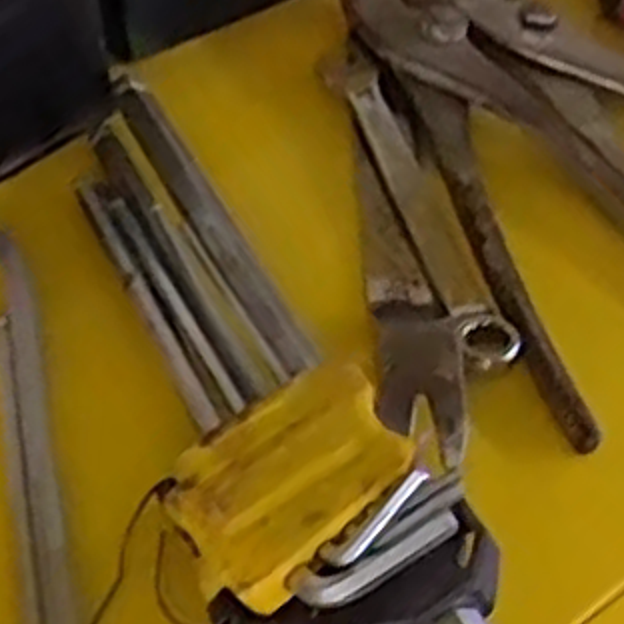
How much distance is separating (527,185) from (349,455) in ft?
0.43

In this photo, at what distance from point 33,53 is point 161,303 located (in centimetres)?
9.3

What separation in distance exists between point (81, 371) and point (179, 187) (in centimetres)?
6.2

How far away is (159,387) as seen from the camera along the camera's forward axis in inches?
10.48

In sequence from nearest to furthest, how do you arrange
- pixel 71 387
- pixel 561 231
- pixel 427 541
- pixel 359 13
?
pixel 427 541 → pixel 71 387 → pixel 561 231 → pixel 359 13

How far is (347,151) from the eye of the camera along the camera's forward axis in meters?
0.34

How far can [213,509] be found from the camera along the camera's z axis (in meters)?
0.23

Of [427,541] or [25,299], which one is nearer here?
[427,541]

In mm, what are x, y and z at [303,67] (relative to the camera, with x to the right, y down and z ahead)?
(-2, -75, 365)

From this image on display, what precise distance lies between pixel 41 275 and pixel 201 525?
9.5 cm

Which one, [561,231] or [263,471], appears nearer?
[263,471]

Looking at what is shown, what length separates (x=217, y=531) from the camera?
22.9 cm

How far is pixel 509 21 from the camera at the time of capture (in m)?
0.37

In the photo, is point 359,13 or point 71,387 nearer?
point 71,387

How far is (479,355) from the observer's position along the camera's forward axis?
0.913ft

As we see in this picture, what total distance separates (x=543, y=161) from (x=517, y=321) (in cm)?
6.5

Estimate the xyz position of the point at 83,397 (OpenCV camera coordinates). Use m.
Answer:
(-0.052, 0.020, 0.271)

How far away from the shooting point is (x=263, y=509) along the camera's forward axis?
0.23 m

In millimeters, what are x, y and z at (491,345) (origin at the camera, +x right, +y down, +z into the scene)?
(44, 8, 281)

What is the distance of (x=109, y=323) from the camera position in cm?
28.2

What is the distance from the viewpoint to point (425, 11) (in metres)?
0.36

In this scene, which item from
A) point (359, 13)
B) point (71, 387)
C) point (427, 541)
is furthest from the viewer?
point (359, 13)

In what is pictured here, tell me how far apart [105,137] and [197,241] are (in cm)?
6.1
